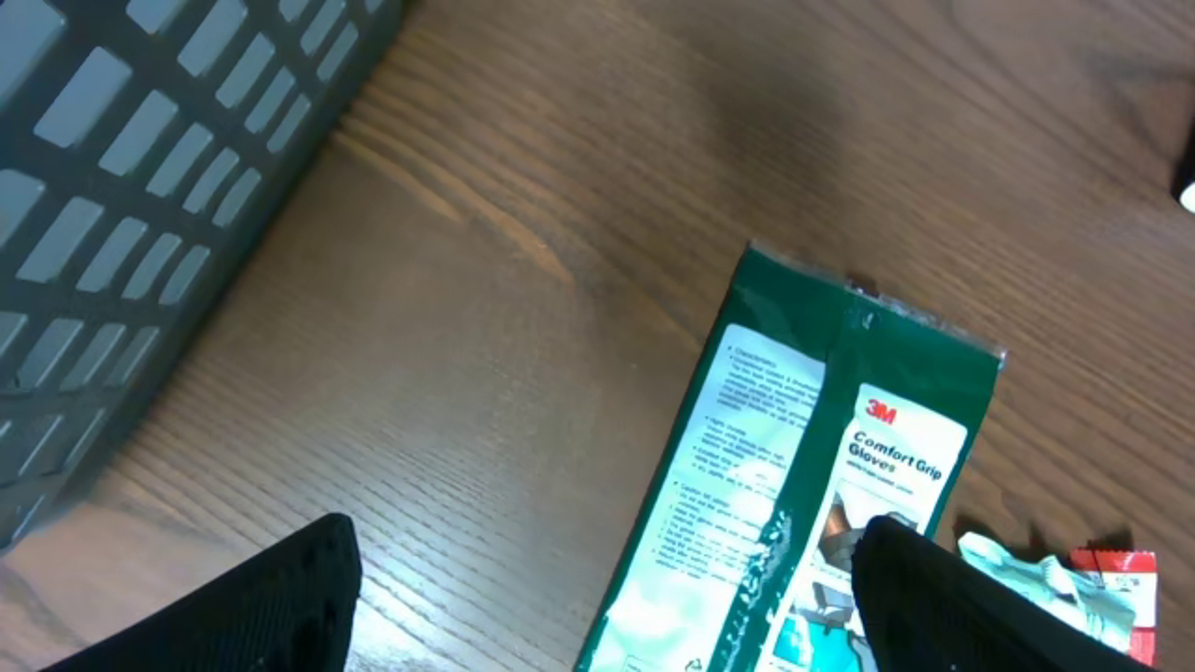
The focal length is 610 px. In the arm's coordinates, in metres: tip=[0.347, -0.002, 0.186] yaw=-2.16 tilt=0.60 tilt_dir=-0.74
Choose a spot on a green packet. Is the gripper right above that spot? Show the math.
Green packet: at (841, 392)
Going straight down, the gripper lands at: (558, 461)
Error right in the picture ≈ 0.134 m
Error up in the picture ≈ 0.034 m
Picture right, in the arm's axes = (cos(yaw), sin(yaw)) = (cos(-2.16), sin(-2.16)) = (-0.556, -0.831)
Picture up, in the arm's axes = (-sin(yaw), cos(yaw)) = (0.831, -0.556)
Move = error right × picture right + error up × picture up = 0.134 × (-0.556, -0.831) + 0.034 × (0.831, -0.556) = (-0.046, -0.130) m
Goal = tip + move = (0.347, -0.002) + (-0.046, -0.130) = (0.301, -0.132) m
Length of the move = √((-0.046)² + (-0.130)²) = 0.138 m
Lined up (within 0.02 m)? 0.138 ≥ 0.02, so no
